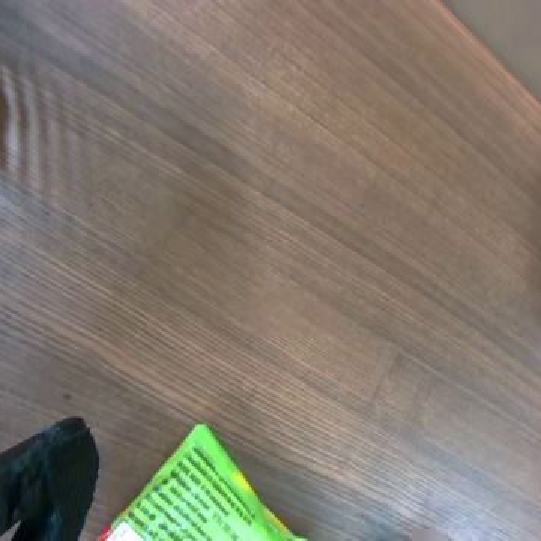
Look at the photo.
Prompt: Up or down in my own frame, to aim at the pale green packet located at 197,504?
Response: Down, in its own frame.

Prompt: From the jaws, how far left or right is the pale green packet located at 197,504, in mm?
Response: 68 mm to the left, more or less.

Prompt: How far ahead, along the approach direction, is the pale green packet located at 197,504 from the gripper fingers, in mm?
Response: 88 mm more.

